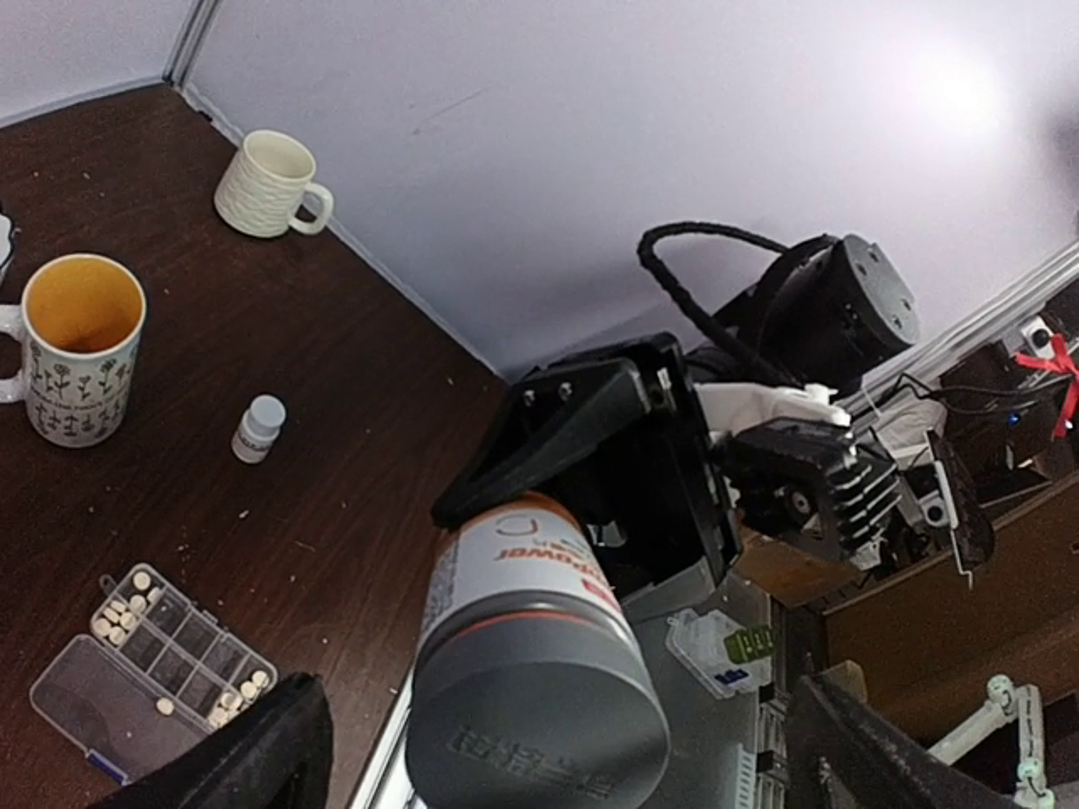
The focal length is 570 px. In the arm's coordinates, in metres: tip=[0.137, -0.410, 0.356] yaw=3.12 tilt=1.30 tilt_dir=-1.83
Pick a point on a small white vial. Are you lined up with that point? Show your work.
Small white vial: pixel (260, 425)
Where the gripper would land if it went straight down: (560, 715)
Gap right in the image ~ -0.063 m
Gap up in the image ~ 0.248 m
Image right, in the arm's axes = (cos(yaw), sin(yaw)) = (cos(3.12), sin(3.12)) = (-1.000, 0.022)
Image up, in the arm's axes = (-sin(yaw), cos(yaw)) = (-0.022, -1.000)
Move = gap right * image right + gap up * image up = -0.063 * (-1.000, 0.022) + 0.248 * (-0.022, -1.000) = (0.058, -0.249) m
Target = tip + move = (0.137, -0.410) + (0.058, -0.249) = (0.195, -0.659) m
Distance to move = sqrt(0.058**2 + (-0.249)**2) = 0.256 m
Lined up (within 0.02 m)? 0.256 >= 0.02, so no
